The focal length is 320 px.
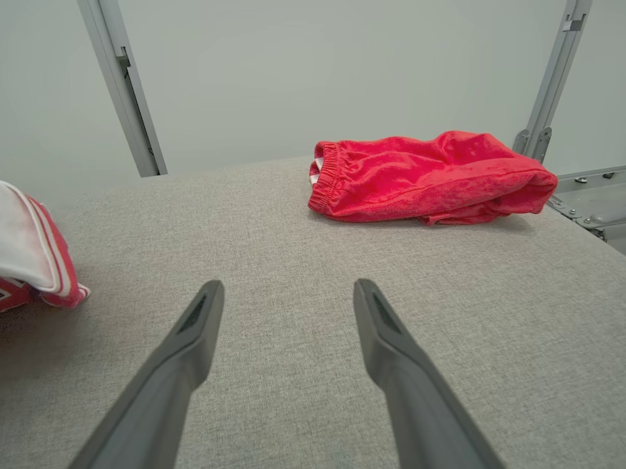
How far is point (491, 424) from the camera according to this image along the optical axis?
0.159 meters

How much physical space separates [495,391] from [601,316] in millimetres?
103

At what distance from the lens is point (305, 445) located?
150 mm

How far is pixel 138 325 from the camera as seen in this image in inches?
7.76

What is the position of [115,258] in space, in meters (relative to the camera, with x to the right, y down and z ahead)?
(-0.163, 0.020, 0.250)

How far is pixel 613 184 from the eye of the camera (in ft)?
3.765

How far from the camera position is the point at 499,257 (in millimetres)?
261

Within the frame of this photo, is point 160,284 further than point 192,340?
Yes

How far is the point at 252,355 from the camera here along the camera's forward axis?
184mm

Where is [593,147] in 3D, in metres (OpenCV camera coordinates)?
(0.834, -0.260, 1.004)

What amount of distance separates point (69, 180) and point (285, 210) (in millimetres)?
631

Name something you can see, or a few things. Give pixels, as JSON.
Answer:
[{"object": "red shorts", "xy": [425, 176]}]

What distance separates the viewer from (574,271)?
0.249 m

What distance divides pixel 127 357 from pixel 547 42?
1.037 m

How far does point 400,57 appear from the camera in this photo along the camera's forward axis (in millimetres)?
712

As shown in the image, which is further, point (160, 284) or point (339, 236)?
point (339, 236)

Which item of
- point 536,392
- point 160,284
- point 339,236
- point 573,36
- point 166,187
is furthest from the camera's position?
point 573,36

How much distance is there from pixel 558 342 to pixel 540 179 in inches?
5.10
